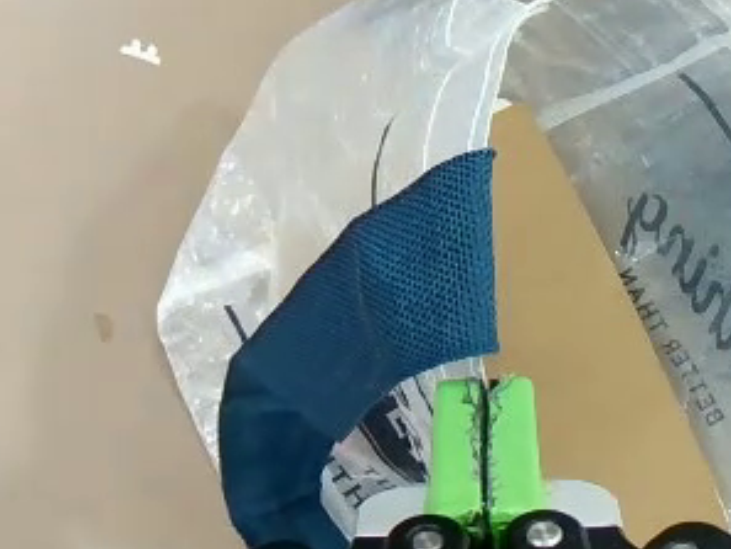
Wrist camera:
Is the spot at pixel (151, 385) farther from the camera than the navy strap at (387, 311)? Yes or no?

yes

